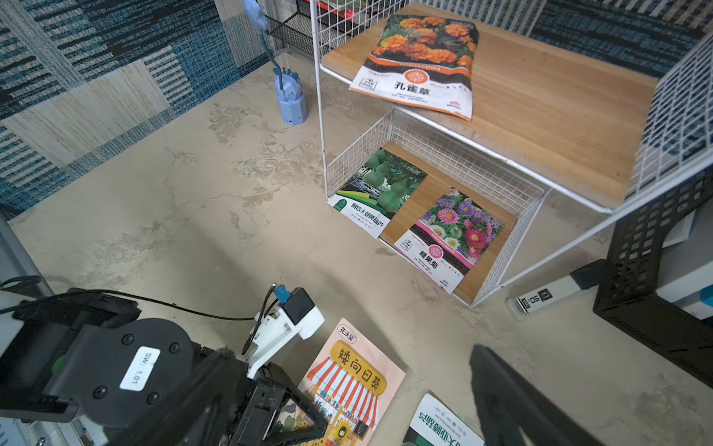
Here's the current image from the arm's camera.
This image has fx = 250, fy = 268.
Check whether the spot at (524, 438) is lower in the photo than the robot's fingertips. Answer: Yes.
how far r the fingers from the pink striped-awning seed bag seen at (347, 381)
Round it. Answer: 0.27 metres.
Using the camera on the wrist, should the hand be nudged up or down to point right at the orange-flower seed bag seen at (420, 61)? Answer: Up.
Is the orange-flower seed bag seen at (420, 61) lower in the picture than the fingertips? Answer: No.
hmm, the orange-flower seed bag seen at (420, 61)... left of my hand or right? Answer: Right.
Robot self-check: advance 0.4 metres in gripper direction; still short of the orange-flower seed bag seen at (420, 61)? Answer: No.
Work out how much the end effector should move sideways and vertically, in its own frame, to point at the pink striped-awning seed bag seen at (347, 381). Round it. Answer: 0.01 metres to the left, 0.23 metres down.
